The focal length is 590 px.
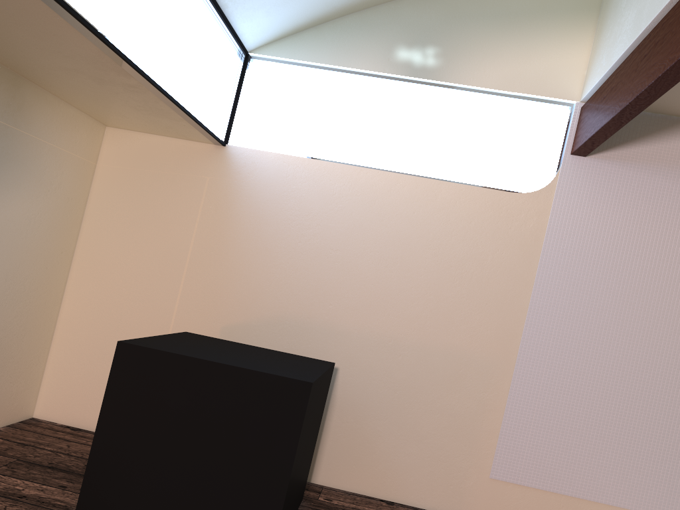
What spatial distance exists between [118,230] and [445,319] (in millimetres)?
2114

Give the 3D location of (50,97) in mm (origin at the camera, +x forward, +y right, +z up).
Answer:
(3212, -1579, 989)

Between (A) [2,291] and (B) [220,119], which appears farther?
(B) [220,119]

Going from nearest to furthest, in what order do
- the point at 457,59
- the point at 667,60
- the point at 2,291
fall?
the point at 667,60
the point at 2,291
the point at 457,59

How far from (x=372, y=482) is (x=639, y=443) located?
1.54m

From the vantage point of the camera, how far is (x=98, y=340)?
146 inches

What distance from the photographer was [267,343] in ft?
11.8

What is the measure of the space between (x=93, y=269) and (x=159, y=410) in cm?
159

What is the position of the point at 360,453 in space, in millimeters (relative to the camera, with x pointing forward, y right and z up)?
(3532, 126, -1048)

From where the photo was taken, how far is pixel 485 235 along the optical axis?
11.4 ft

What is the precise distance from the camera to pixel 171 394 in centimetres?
250

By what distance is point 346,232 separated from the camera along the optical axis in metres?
3.57

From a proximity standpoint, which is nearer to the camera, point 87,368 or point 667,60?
point 667,60

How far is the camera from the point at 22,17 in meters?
2.15

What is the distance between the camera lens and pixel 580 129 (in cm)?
337

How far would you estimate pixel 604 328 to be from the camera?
338 centimetres

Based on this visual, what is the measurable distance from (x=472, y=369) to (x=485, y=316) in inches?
12.6

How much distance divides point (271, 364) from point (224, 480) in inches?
21.5

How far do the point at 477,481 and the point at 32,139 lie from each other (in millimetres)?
3135

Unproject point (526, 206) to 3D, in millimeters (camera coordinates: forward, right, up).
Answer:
(3470, 1098, 423)

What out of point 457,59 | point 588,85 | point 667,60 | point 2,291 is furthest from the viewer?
point 457,59

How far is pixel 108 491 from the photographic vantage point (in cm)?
253
